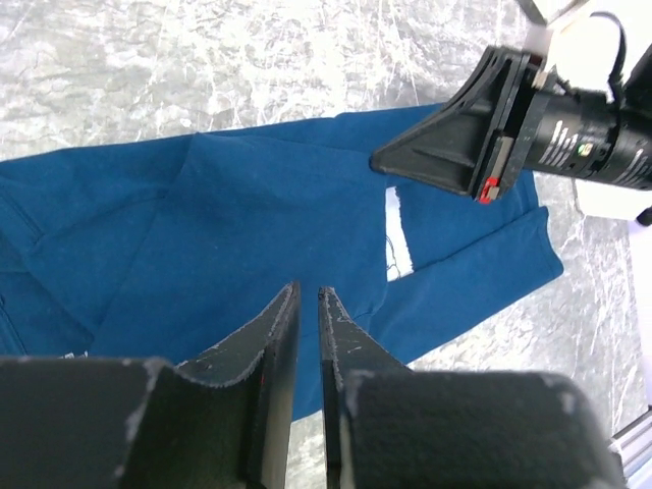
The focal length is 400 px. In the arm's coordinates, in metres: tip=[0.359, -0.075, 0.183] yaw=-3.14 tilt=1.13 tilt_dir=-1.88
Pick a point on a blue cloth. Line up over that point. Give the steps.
Blue cloth: at (146, 249)
Going straight down, the gripper lands at: (194, 298)
Error right in the picture ≈ -0.035 m
Error up in the picture ≈ 0.033 m
Picture right, in the arm's axes = (cos(yaw), sin(yaw)) = (cos(-3.14), sin(-3.14)) = (-1.000, -0.002)
Picture up, in the arm's axes = (-sin(yaw), cos(yaw)) = (0.002, -1.000)
Move = error right × picture right + error up × picture up = -0.035 × (-1.000, -0.002) + 0.033 × (0.002, -1.000) = (0.035, -0.033) m
New position = tip + move = (0.359, -0.075) + (0.035, -0.033) = (0.394, -0.108) m
Length of the move = √(0.035² + (-0.033)²) = 0.048 m
Lined up to begin with (within 0.02 m)? 0.048 ≥ 0.02, so no
